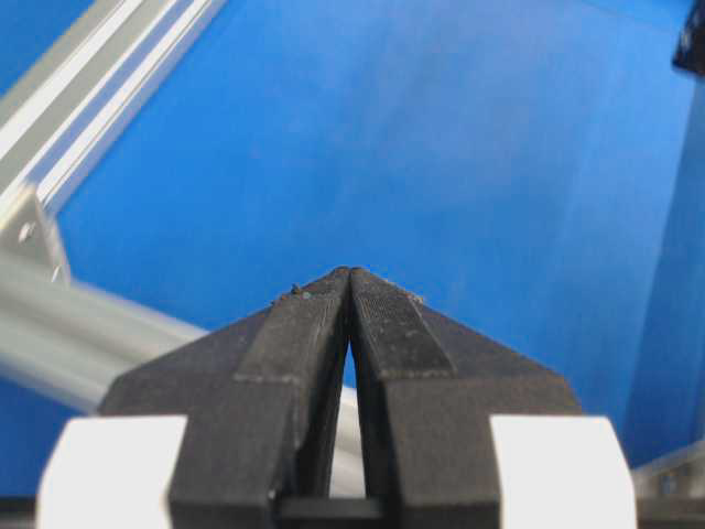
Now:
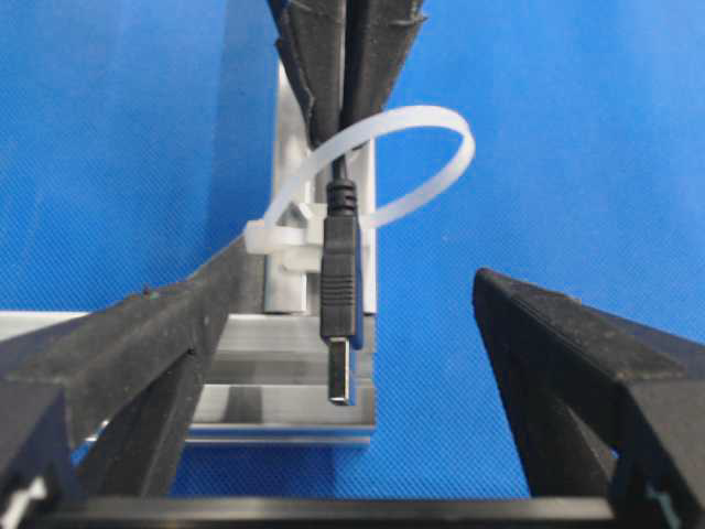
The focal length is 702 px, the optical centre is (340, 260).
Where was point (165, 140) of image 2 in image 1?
[579, 314]
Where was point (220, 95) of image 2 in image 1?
[636, 287]
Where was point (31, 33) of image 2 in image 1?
[472, 176]
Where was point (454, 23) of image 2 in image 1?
out of view
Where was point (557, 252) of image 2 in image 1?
out of view
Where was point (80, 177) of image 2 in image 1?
[497, 323]
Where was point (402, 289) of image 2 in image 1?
out of view
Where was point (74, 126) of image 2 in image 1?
[498, 273]
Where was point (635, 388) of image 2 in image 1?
on the gripper
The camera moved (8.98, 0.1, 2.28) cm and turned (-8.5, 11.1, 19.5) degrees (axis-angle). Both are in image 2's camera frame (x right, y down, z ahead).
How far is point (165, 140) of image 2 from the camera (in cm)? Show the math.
Match in image 1: (579, 314)
Lens distortion: small
Without the rotation = (579, 314) rotated by (8.5, -11.1, -19.5) degrees = (425, 154)
Parallax in x = 425 - 165 = 260 px
Pixels from centre = 425 - 340 = 85 px
Depth = (focal length * move right - pixels from centre * move ahead) / parallax = (702 * 8.98 - 85 * 2.28) / 260 = (6303.96 - 193.8) / 260 = 6110.16 / 260 = 23.5 cm
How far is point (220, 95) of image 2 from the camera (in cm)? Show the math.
Match in image 1: (636, 287)
Lens distortion: small
Without the rotation = (636, 287) rotated by (8.5, -11.1, -19.5) degrees = (467, 112)
Parallax in x = 467 - 220 = 247 px
Pixels from centre = 467 - 340 = 127 px
Depth = (focal length * move right - pixels from centre * move ahead) / parallax = (702 * 8.98 - 127 * 2.28) / 247 = (6303.96 - 289.56) / 247 = 6014.4 / 247 = 24.3 cm
